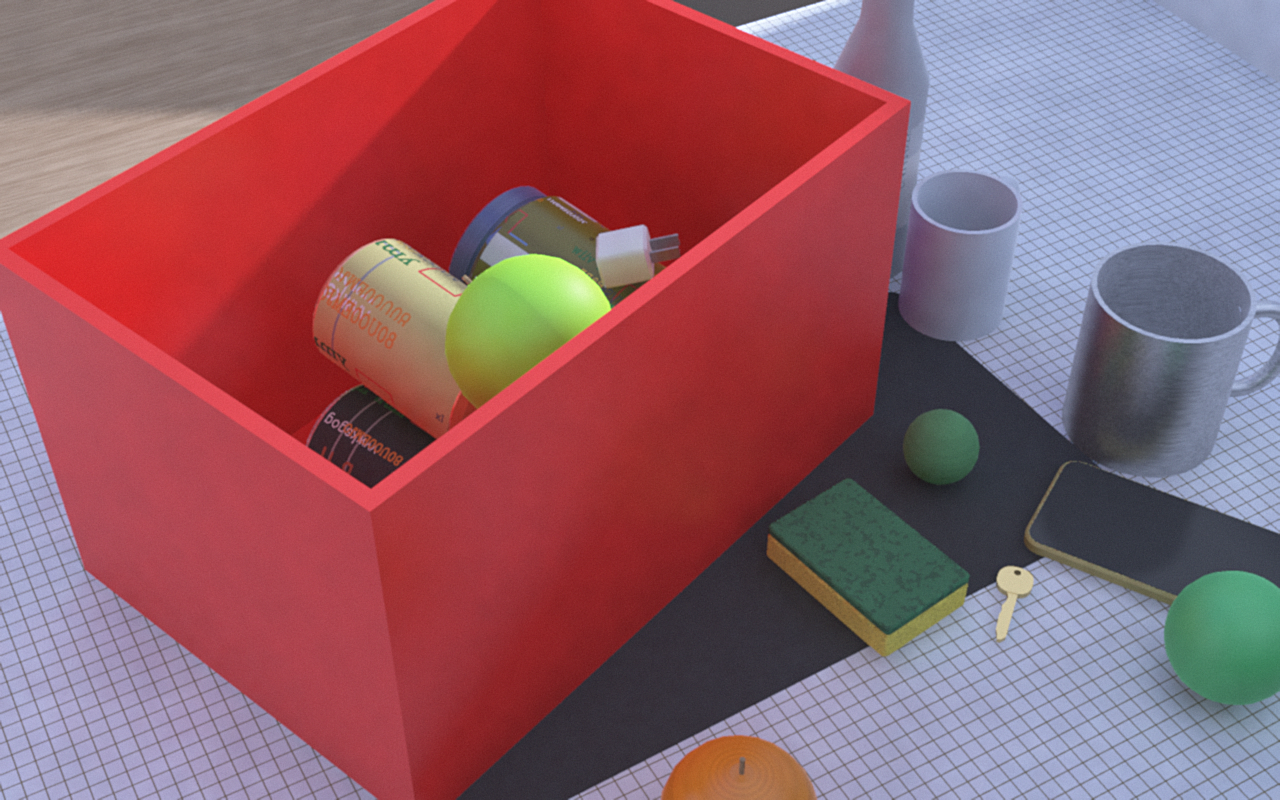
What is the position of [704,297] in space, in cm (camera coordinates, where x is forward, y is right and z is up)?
(81.1, 3.0, 4.8)

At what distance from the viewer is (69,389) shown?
0.819m

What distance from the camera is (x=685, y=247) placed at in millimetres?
1058

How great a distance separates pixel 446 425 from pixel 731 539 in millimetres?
184

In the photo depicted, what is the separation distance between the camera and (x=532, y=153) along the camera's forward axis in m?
1.085

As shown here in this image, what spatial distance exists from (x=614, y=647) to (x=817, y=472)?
0.579ft

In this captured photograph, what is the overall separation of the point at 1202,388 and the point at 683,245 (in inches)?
12.36

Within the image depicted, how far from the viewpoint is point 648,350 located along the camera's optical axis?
0.792m

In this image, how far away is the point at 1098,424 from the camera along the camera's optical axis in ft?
3.256

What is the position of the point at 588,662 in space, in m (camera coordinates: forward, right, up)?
(0.886, -0.026, -0.134)

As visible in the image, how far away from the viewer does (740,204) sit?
1004mm

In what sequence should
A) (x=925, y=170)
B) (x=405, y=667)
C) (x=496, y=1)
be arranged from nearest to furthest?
(x=405, y=667) → (x=496, y=1) → (x=925, y=170)

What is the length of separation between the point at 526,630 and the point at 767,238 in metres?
0.220

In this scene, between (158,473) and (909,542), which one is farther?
(909,542)

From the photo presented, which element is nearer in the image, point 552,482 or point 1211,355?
point 552,482

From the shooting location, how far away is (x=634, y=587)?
2.917 feet

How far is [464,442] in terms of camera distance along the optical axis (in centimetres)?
70.7
